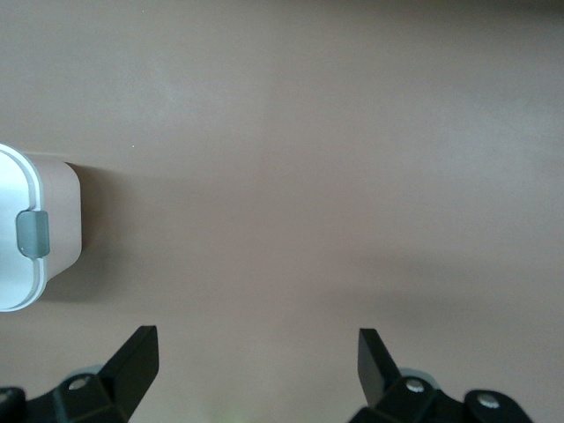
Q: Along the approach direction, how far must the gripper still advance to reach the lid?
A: ~28.6 cm
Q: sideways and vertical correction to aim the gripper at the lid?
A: left 32.8 cm; up 1.4 cm
